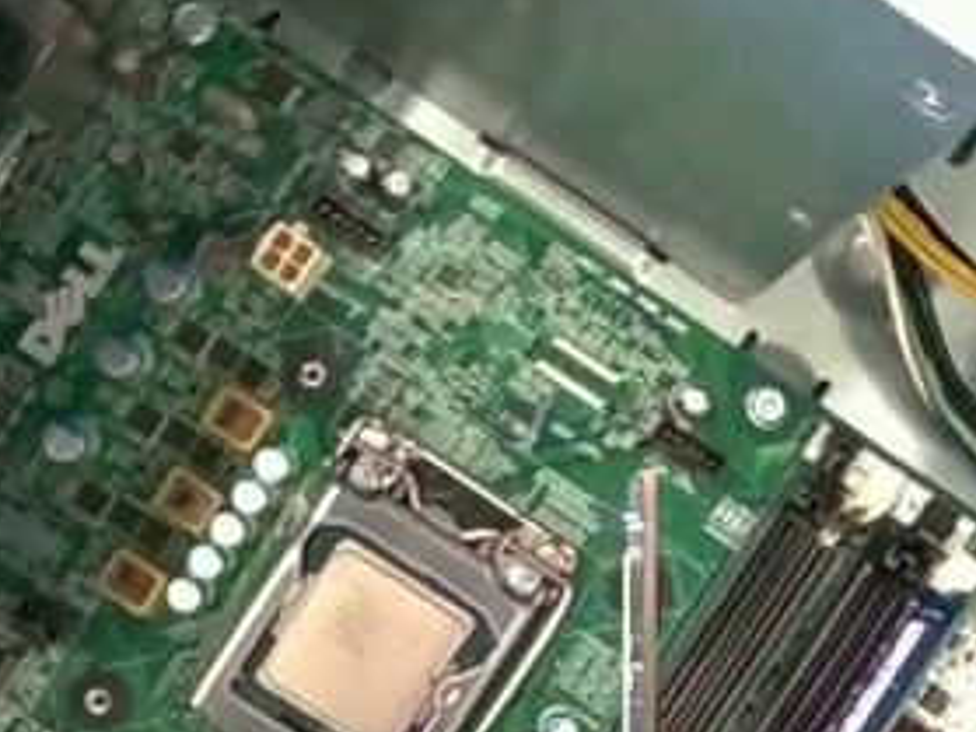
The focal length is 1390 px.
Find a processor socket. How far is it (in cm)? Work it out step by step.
Pixel: (414, 593)
Edge pixels: (275, 578), (485, 709)
Apparent size = √((485 - 275)² + (709 - 578)²) = 248 px
Physical size ≈ 4.7 cm
Distance from the camera = focal length · physical size / apparent size = 1390 · 4.7 / 248 = 26.3 cm
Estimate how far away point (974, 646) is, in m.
0.273
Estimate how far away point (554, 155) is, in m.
0.258
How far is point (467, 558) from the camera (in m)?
0.265
